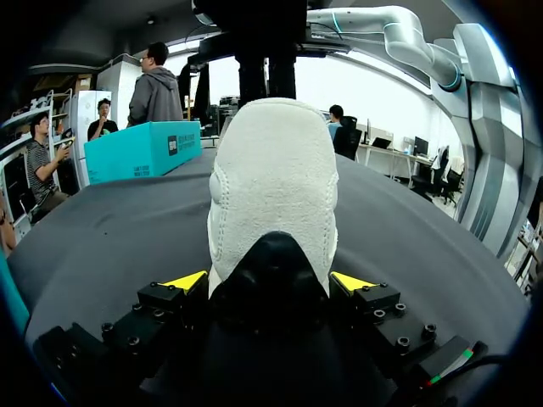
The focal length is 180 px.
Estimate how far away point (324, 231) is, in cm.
8.2
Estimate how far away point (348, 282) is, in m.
0.089
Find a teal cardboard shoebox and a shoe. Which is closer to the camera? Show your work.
Teal cardboard shoebox: at (149, 148), depth: about 32.7 cm
Shoe: at (274, 177), depth: about 8.0 cm
Compare the depths: 8.0 < 32.7
Closer to the camera: shoe
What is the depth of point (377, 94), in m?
2.630
